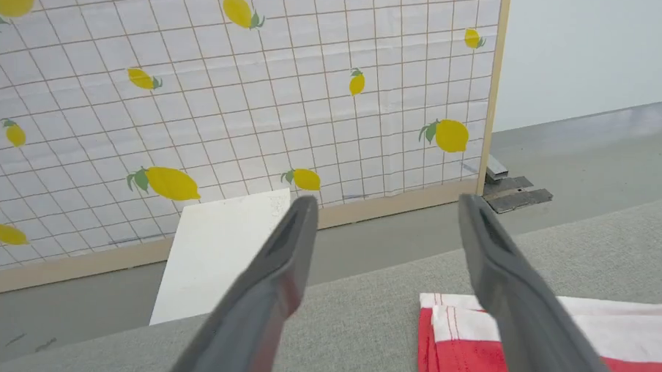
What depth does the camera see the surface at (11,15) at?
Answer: Around 54.5 centimetres.
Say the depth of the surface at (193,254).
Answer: Around 67.7 centimetres.
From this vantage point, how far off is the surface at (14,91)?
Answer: Around 60.7 centimetres.
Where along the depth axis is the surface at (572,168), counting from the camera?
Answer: Around 94.2 centimetres.
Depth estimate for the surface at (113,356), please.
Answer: Around 29.3 centimetres.
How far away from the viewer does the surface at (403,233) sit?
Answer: Around 84.5 centimetres.
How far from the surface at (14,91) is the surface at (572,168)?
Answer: Around 124.1 centimetres.
